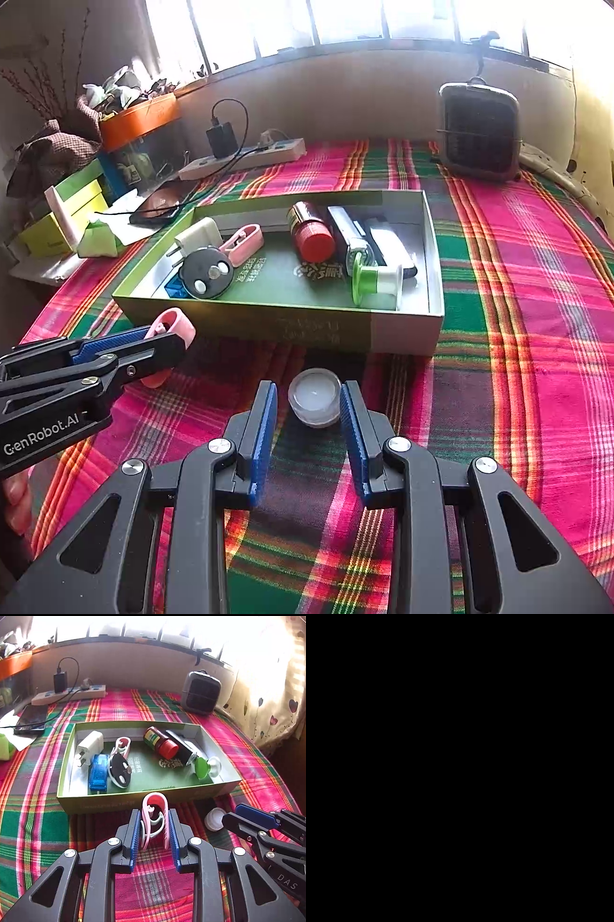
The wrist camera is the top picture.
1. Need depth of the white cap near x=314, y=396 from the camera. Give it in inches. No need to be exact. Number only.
5
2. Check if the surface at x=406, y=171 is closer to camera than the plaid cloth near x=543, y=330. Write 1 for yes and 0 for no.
0
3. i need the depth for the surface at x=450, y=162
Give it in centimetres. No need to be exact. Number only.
32
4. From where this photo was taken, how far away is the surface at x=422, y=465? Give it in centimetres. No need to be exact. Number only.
6
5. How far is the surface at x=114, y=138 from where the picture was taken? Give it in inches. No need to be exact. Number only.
19
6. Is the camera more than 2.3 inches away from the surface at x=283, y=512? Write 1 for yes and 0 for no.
1
